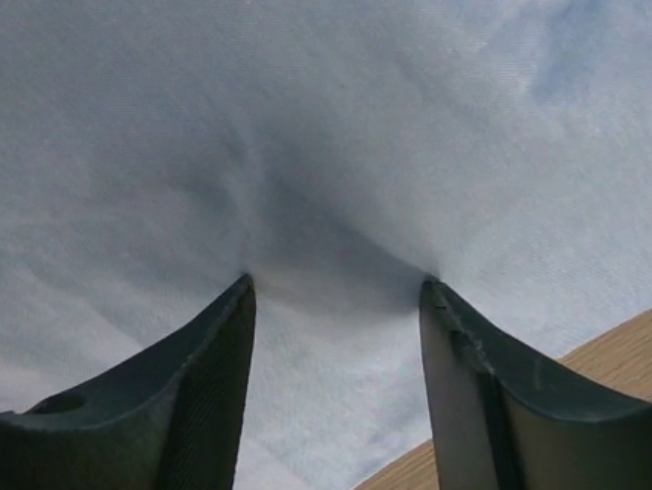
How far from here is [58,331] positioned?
154 millimetres

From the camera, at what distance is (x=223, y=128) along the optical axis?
122 mm

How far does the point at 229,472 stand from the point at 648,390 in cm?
14.9

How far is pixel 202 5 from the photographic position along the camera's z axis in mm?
107

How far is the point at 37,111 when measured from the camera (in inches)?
4.62

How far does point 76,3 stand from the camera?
10.6 centimetres

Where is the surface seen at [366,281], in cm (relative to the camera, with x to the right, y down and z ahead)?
(1.0, 0.9, 15.1)

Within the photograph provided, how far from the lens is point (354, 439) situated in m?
0.194

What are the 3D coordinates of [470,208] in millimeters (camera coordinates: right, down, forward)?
(35, -9, 141)

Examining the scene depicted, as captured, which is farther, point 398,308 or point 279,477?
point 279,477

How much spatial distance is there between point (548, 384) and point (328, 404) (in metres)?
0.107

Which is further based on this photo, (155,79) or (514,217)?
(514,217)

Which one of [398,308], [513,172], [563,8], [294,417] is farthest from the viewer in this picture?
[294,417]

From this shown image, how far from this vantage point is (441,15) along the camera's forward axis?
4.39 inches

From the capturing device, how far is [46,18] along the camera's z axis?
0.352 feet

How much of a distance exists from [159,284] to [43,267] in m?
0.026

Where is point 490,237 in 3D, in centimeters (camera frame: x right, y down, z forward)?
(4.1, -0.2, 14.7)

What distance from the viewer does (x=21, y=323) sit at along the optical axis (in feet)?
0.495

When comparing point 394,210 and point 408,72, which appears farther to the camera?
point 394,210

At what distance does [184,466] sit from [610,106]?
11.1 cm

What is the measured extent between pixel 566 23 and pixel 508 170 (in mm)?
35

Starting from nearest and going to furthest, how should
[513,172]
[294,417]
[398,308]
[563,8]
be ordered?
[563,8] < [513,172] < [398,308] < [294,417]

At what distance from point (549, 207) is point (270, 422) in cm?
10.3
